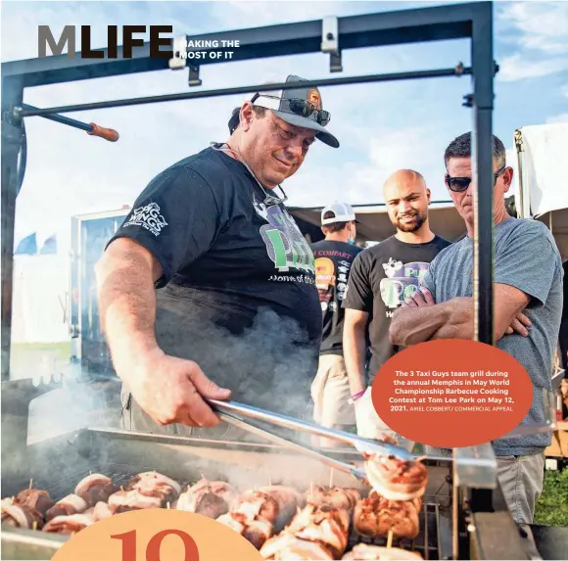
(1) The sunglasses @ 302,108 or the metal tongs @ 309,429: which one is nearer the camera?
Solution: The metal tongs is closer.
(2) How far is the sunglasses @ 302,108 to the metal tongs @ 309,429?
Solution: I'd say 83.7cm.
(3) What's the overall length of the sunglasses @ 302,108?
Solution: It measures roughly 18.3cm.
